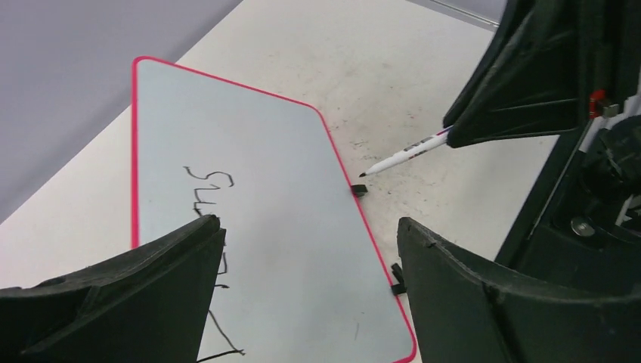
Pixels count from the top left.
In image coordinates, the gripper lies on the following side of the marker at (x=417, y=149): left.
The correct sideways move for the gripper to avoid the whiteboard at (x=234, y=160) is to the right.
Against the marker at (x=417, y=149), in depth from the camera, the whiteboard at (x=234, y=160) is farther.
